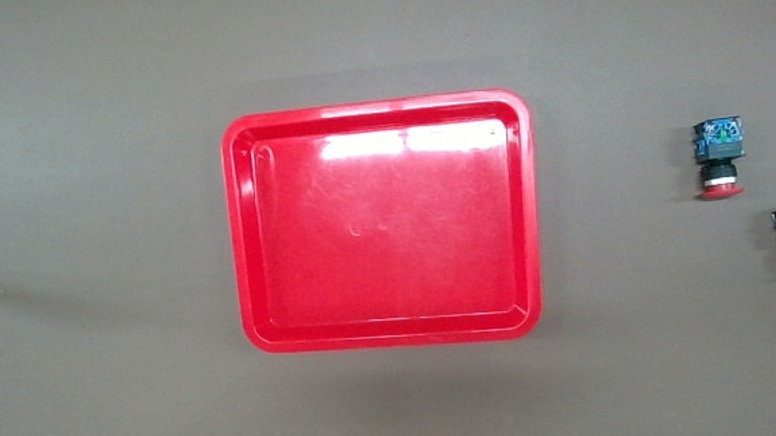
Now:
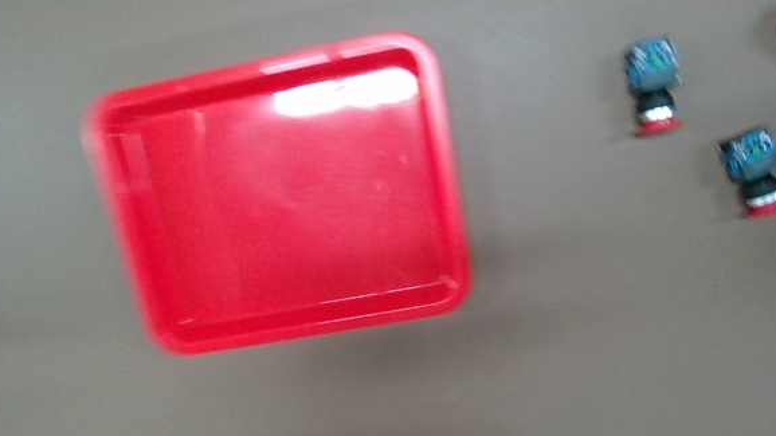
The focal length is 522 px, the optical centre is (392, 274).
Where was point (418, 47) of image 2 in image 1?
[515, 103]
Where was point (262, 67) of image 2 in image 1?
[378, 107]
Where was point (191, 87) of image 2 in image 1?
[316, 118]
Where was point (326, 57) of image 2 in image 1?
[435, 104]
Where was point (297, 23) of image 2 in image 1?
[411, 74]
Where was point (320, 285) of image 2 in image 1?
[400, 301]
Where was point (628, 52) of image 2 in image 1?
[699, 126]
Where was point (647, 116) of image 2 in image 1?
[711, 182]
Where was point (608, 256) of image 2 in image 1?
[665, 303]
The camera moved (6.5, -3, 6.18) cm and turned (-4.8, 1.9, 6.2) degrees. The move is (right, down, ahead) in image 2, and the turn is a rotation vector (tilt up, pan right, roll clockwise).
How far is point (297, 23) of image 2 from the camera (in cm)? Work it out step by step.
Same point in image 1: (411, 74)
Lens distortion: small
With the camera's turn undone = (411, 74) rotated by (4.8, -1.9, -6.2) degrees = (369, 22)
Parallax in x = 369 - 297 = 72 px
Pixels from centre = 369 - 392 = -23 px
Depth = (focal length · move right - pixels from centre · move ahead) / parallax = (522 · 6.5 - (-23) · 6.18) / 72 = (3393 - (-142.14)) / 72 = 3535.14 / 72 = 49.1 cm
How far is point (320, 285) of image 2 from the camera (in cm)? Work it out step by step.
Same point in image 1: (400, 301)
Lens distortion: small
With the camera's turn undone = (400, 301) rotated by (4.8, -1.9, -6.2) degrees = (383, 257)
Parallax in x = 383 - 320 = 63 px
Pixels from centre = 383 - 392 = -9 px
Depth = (focal length · move right - pixels from centre · move ahead) / parallax = (522 · 6.5 - (-9) · 6.18) / 63 = (3393 - (-55.62)) / 63 = 3448.62 / 63 = 54.7 cm
